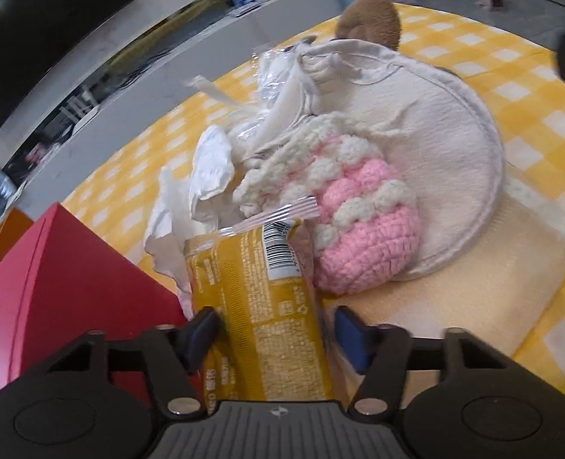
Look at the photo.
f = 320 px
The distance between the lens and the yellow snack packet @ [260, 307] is 5.5 inches.
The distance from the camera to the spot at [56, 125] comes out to 58.1 inches.
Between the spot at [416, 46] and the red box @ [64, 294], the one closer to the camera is the red box @ [64, 294].
